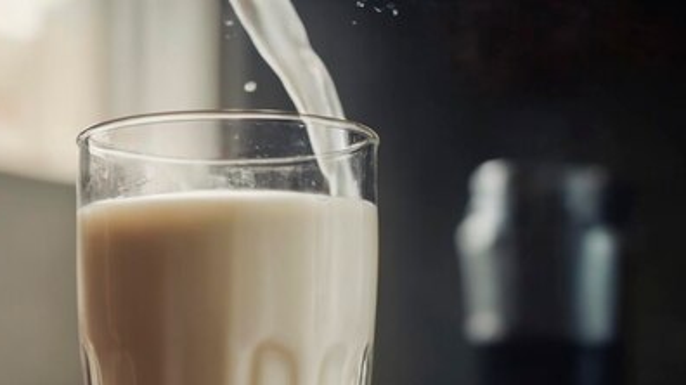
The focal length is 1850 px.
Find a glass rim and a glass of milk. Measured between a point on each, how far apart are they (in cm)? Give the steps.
Glass rim: at (227, 117), depth ≈ 46.5 cm
Glass of milk: at (227, 347), depth ≈ 45.8 cm
Gap in the image plane ≈ 5.8 cm
Depth gap = 46.5 - 45.8 = 0.7 cm
Straight-line distance = √(gap in the image plane² + depth gap²) = √(5.8² + 0.7²) = 5.8 cm
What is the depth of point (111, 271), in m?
0.469
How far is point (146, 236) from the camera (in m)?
0.461
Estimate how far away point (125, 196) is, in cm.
47.2
